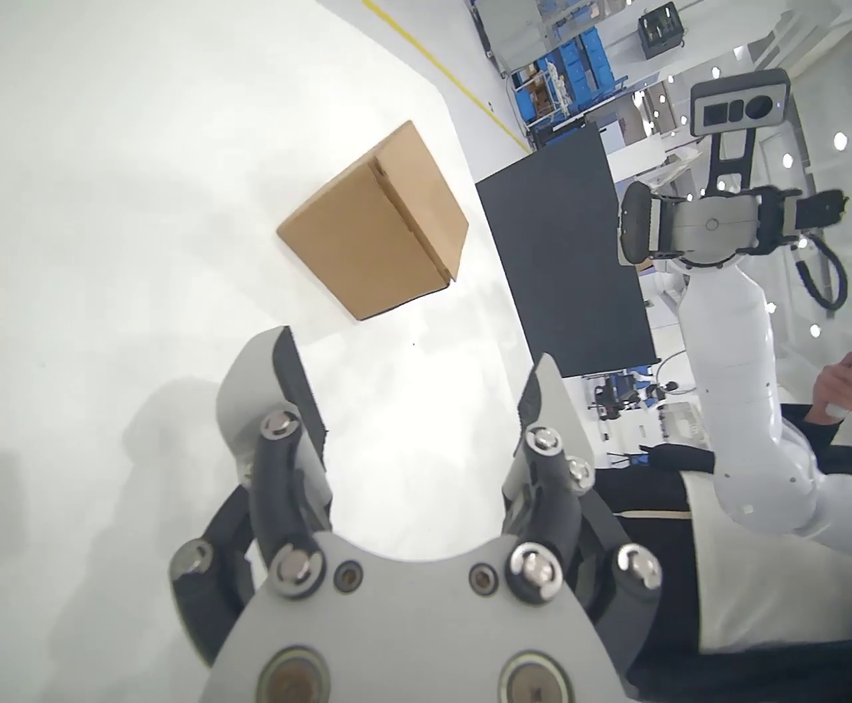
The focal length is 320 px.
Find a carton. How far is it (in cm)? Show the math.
Position in the image: (379, 228)
Endpoints: (340, 173), (434, 292)
Size in the image = √((434 - 340)² + (292 - 173)²) = 152 px
Real size ≈ 8.5 cm
Distance = focal length × real size / size in the image = 320 × 8.5 / 152 = 17.9 cm
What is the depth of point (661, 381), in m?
5.846
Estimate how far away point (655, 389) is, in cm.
575.6
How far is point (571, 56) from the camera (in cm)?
499.0
